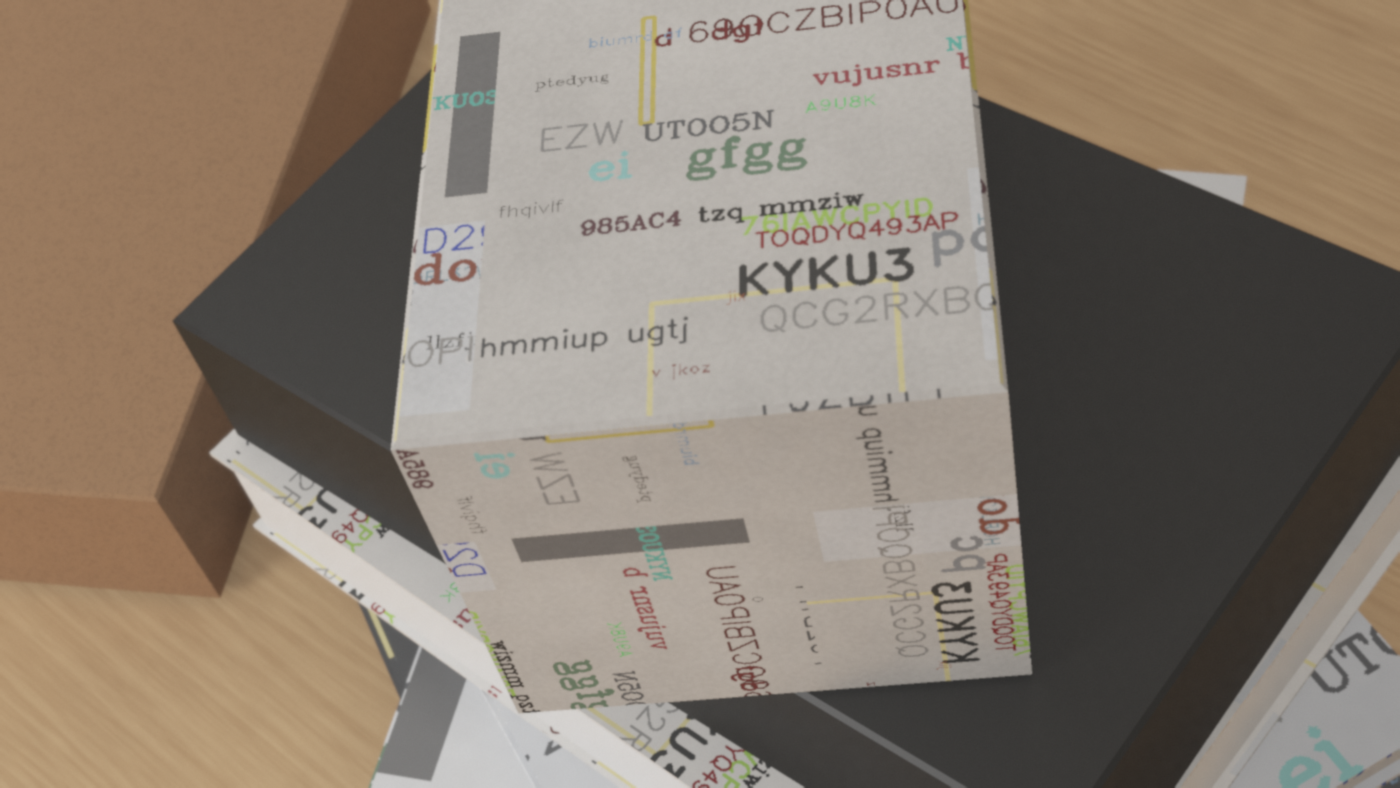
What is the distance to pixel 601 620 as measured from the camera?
0.954 feet

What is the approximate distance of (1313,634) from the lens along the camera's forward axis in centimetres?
36.0

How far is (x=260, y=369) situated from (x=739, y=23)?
114 mm

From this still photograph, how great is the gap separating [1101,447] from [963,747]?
53 millimetres

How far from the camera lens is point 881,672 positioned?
0.991ft

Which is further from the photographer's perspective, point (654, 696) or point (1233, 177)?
point (1233, 177)

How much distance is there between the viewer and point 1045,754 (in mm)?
296

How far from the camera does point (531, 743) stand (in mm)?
380

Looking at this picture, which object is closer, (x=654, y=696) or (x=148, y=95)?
(x=654, y=696)

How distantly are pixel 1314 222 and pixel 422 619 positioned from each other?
23.3cm

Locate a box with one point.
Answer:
(712, 349)

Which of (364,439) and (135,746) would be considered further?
(135,746)

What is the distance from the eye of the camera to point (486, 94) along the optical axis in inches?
11.47

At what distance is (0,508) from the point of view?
46.5cm

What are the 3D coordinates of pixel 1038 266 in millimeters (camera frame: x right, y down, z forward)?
(54, -20, 346)

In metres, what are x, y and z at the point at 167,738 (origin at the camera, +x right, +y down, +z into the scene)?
(-0.114, 0.074, 0.465)

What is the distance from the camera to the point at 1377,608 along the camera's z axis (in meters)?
0.436

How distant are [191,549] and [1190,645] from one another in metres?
0.242
